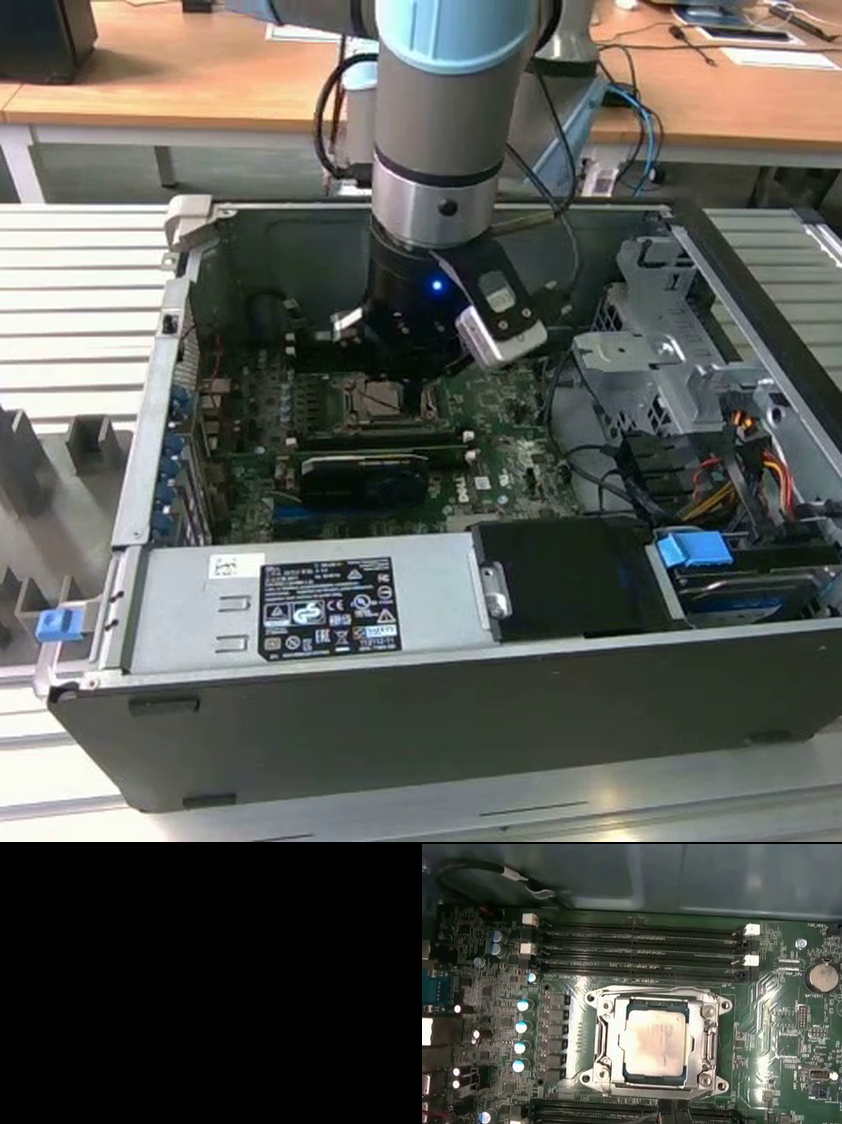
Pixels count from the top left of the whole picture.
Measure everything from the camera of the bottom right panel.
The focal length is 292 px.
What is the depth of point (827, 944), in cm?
20.5
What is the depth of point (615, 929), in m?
0.204
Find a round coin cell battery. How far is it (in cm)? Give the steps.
Location: (823, 976)
Edges: (805, 977), (839, 977)
Size in pixels = 839 - 805 = 34 px
Actual size ≈ 2.3 cm
Distance = focal length * actual size / size in pixels = 292 * 2.3 / 34 = 19.8 cm
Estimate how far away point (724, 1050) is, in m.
0.202
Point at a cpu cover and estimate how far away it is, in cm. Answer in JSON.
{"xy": [709, 1042], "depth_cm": 19.6}
